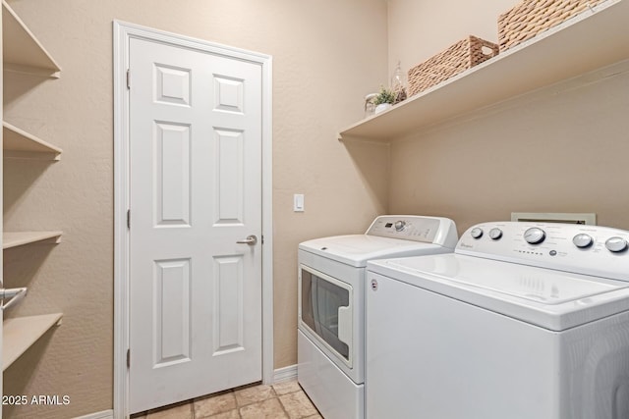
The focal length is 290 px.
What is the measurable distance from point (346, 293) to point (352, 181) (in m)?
1.02

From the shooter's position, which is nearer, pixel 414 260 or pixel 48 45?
pixel 414 260

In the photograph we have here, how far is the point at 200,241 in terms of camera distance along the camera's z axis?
171 cm

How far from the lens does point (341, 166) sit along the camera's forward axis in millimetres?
2117

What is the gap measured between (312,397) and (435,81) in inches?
73.4

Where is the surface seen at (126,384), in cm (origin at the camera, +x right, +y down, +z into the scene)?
(-100, 93, 155)

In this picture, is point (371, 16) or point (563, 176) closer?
point (563, 176)

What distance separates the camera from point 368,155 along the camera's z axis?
2219 mm

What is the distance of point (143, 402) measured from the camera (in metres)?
1.59

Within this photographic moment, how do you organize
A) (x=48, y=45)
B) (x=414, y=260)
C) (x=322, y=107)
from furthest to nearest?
(x=322, y=107) > (x=48, y=45) > (x=414, y=260)

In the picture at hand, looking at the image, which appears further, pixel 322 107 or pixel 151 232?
pixel 322 107

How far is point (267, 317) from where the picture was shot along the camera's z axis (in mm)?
1870

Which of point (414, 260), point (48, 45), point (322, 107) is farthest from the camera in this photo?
point (322, 107)

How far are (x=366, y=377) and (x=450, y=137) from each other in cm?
142

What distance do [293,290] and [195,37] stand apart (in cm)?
166

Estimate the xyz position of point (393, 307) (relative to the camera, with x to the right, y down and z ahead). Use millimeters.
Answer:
(286, 355, 1055)

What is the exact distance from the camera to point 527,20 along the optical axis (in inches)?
41.6

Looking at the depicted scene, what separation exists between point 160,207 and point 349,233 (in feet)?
4.06

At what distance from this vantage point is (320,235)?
203 centimetres

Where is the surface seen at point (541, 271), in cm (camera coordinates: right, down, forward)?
(78, 21, 100)

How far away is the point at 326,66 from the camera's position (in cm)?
207

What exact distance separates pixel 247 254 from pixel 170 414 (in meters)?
0.95

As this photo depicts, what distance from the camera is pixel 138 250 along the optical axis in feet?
5.19
